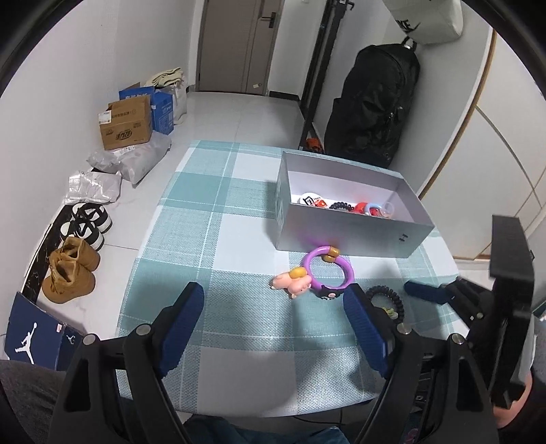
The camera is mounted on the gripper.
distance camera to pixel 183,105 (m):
1.2
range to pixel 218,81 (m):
1.9
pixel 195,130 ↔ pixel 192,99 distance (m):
0.9
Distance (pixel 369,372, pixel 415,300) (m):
0.1
